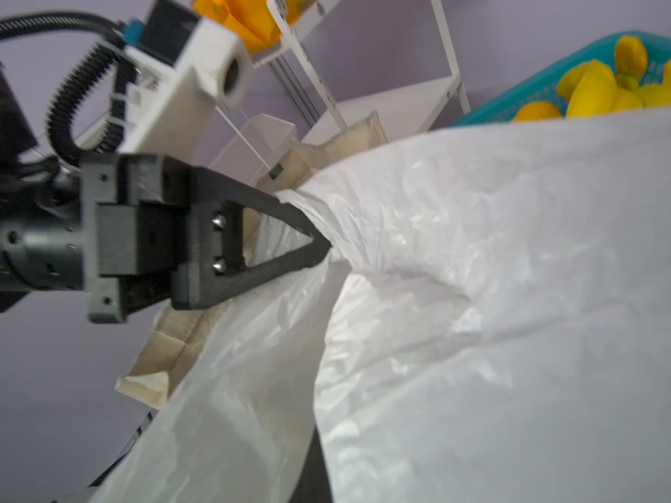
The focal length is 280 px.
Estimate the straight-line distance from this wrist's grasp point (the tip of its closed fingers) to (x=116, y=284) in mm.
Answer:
96

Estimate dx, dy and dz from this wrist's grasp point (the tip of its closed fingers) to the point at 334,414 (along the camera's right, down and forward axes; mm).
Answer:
(-1, -5, -16)

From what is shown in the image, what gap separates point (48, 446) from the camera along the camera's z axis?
52.7cm

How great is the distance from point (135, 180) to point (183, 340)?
18.8cm

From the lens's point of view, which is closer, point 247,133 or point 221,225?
point 221,225

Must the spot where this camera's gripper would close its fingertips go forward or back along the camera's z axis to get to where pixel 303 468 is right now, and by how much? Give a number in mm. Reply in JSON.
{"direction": "back", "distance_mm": 29}

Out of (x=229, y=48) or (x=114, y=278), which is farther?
(x=229, y=48)

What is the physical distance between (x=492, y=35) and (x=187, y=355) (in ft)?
1.925

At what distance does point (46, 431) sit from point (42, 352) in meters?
0.145

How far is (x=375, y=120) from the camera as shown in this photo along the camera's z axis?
0.251 meters

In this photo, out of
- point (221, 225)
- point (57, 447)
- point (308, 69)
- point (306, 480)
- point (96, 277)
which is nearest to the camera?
point (306, 480)

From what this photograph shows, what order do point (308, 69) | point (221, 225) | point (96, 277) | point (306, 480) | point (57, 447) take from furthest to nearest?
point (57, 447), point (308, 69), point (221, 225), point (96, 277), point (306, 480)

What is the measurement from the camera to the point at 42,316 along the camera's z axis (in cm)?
48.4

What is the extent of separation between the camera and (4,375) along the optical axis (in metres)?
0.470

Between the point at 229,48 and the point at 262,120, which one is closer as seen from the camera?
the point at 229,48

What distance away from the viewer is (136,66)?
14.7 centimetres

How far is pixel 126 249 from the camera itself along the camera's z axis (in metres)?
0.115

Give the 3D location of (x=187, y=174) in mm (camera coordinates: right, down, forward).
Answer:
(-72, -36, 138)

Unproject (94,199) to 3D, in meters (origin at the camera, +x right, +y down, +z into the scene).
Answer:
(-0.097, -0.020, 0.115)

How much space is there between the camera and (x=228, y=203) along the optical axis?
5.89 inches

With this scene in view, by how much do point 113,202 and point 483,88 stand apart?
590mm

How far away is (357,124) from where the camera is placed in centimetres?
25.7

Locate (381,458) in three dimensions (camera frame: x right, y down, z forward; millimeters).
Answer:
(11, 47, 69)

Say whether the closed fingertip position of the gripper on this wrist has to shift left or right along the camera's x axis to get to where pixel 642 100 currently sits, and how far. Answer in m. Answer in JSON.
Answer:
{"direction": "right", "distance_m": 0.289}

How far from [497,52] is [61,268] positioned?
0.592 meters

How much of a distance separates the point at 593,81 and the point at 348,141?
23.0cm

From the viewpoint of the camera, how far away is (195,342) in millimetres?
272
